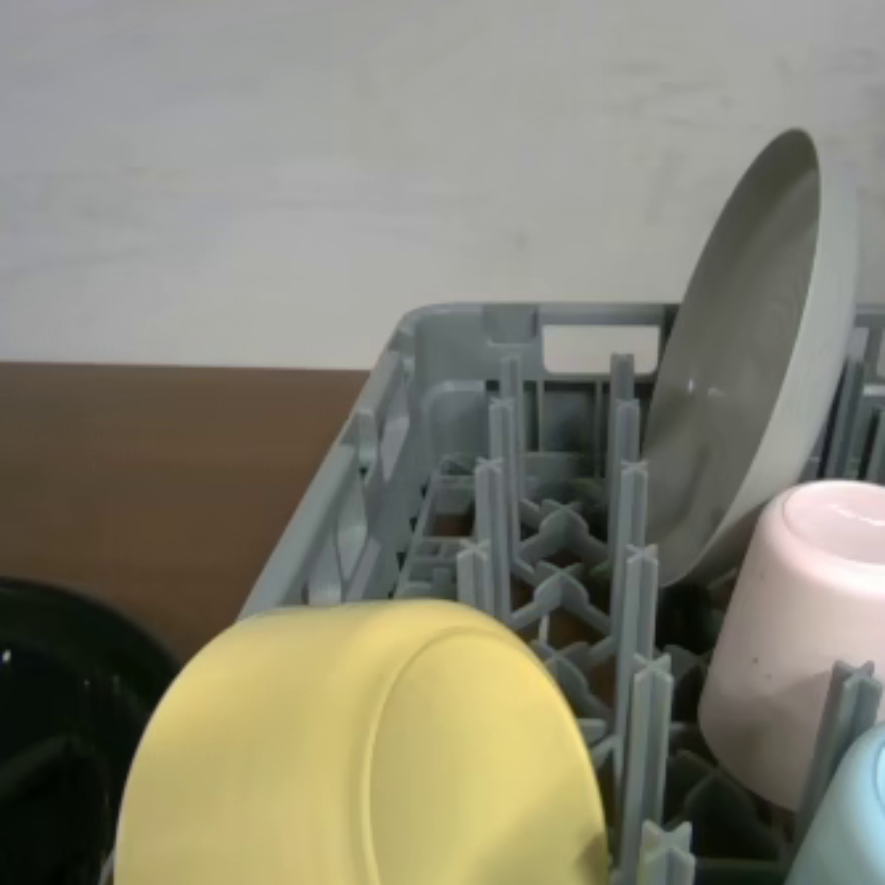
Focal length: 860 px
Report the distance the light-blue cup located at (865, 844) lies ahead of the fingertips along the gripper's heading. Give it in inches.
1.9 in.
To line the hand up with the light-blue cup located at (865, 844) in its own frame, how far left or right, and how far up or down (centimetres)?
Right: 6.8 cm, then down: 6.3 cm.
